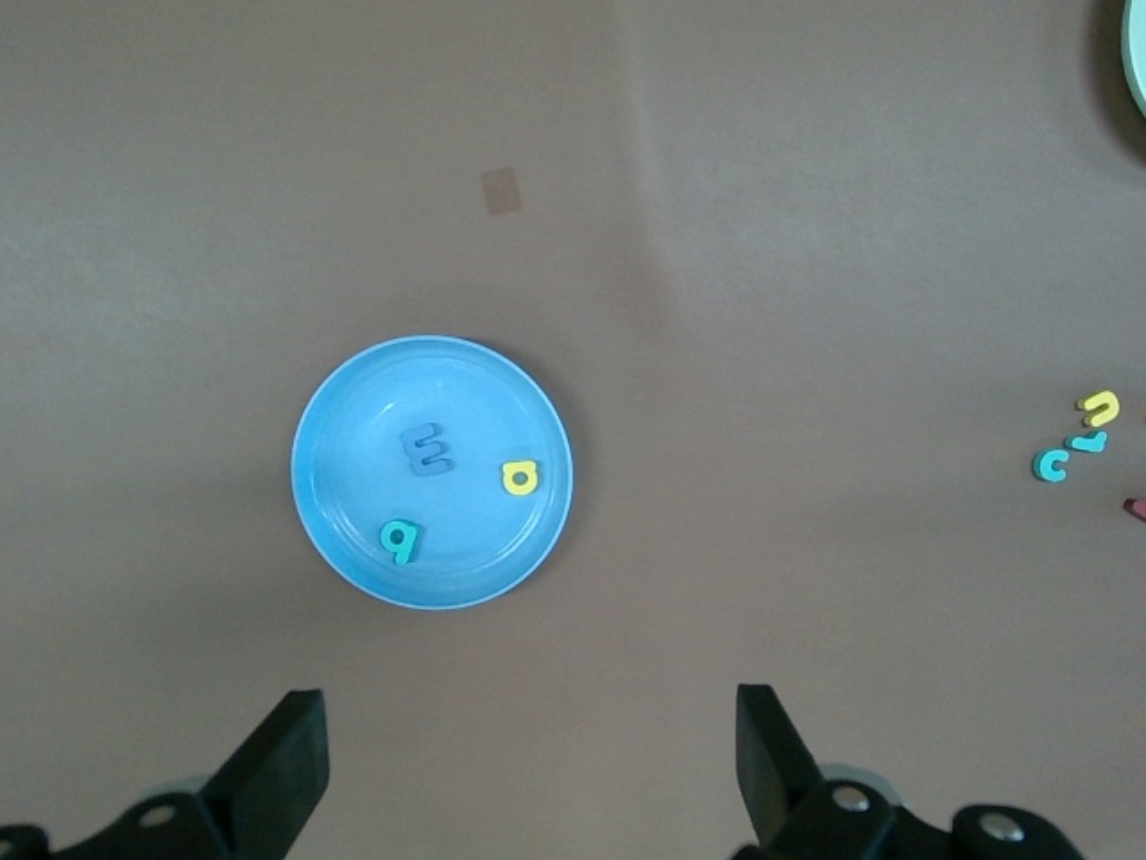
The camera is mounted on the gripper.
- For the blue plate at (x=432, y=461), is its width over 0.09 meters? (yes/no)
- Yes.
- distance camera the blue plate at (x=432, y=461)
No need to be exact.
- 0.51 meters.
